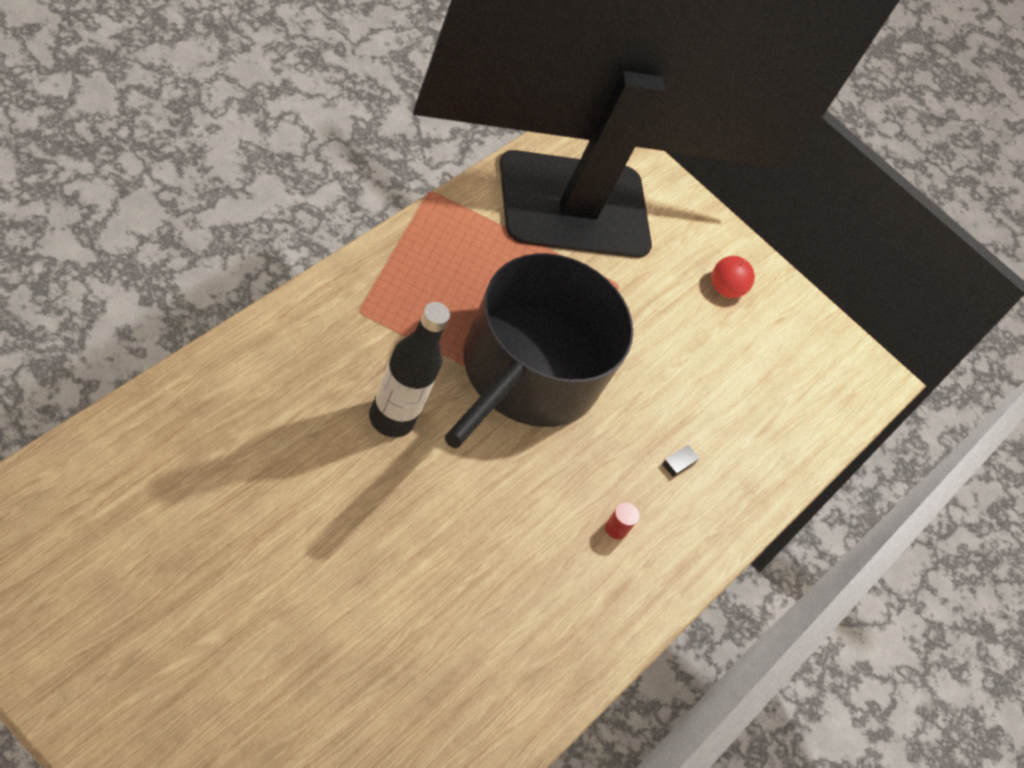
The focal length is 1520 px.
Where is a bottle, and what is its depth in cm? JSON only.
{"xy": [410, 375], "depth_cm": 179.1}
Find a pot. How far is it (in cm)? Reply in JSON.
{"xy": [549, 336], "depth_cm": 205.7}
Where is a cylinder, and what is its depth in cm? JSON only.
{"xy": [622, 521], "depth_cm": 188.5}
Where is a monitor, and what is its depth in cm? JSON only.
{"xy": [638, 95], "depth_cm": 197.9}
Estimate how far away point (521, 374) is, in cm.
187.3
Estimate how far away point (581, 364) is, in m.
2.047
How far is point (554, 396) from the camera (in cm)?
191.2
